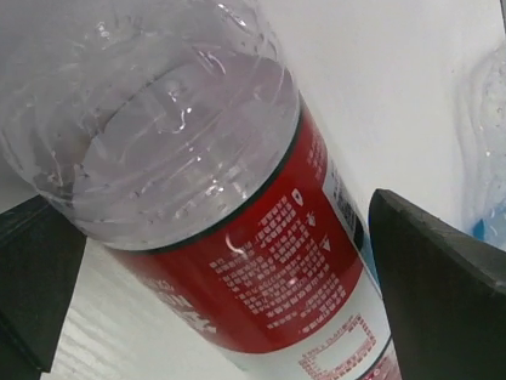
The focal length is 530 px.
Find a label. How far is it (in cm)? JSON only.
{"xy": [266, 282], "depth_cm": 11.7}
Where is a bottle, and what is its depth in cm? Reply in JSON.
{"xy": [154, 126], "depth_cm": 10.4}
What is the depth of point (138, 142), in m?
0.104
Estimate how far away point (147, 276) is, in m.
0.116
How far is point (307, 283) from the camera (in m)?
0.124
